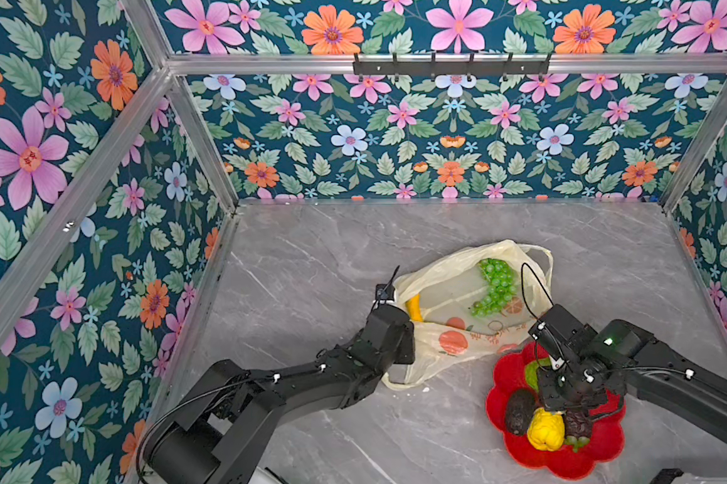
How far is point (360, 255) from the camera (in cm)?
112.7
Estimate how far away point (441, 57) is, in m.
0.956
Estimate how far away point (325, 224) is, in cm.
119.3
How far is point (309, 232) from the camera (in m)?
1.173
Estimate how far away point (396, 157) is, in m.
1.164
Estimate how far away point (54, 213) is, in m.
0.678
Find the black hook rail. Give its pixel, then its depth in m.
(431, 69), 0.937 m
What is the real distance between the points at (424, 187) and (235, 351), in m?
0.608
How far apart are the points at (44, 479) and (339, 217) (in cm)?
74.8
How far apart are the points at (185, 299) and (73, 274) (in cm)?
34.8
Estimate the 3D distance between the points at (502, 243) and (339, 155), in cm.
47.4
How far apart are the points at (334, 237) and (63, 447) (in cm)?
64.6
